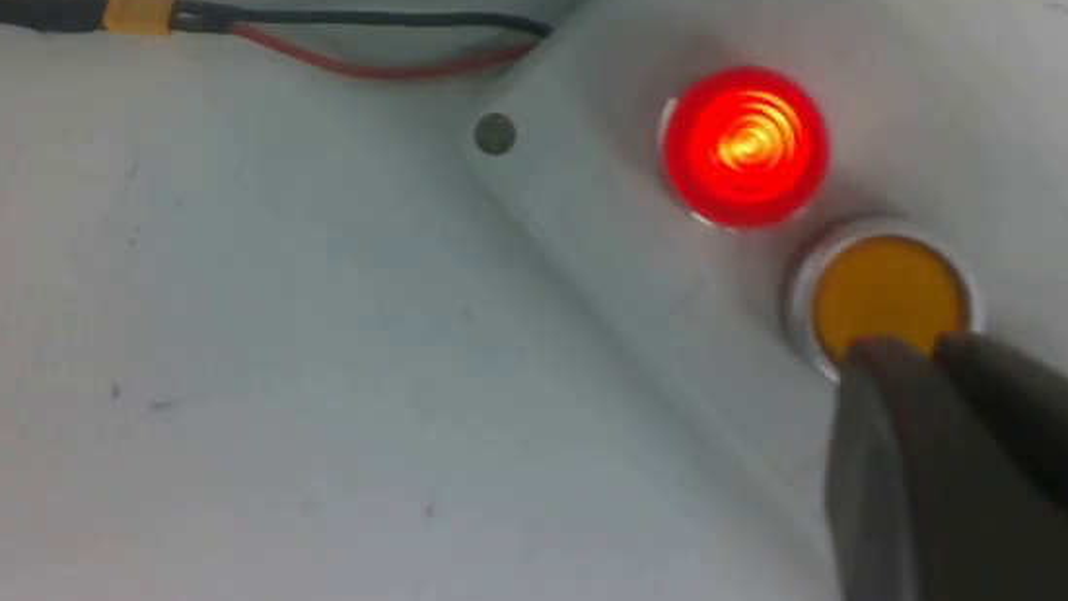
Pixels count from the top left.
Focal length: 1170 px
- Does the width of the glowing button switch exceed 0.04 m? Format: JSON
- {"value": false}
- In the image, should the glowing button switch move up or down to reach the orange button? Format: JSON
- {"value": "down"}
